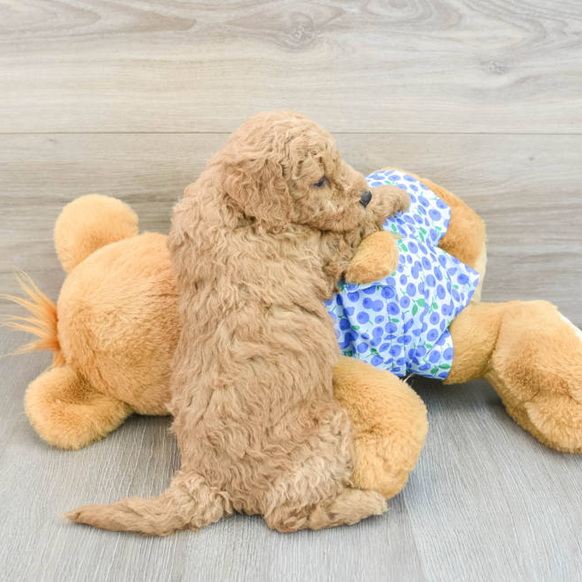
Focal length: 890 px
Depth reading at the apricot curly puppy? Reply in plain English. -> 23.3 inches.
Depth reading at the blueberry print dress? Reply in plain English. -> 25.4 inches.
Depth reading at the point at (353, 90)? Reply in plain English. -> 30.1 inches.
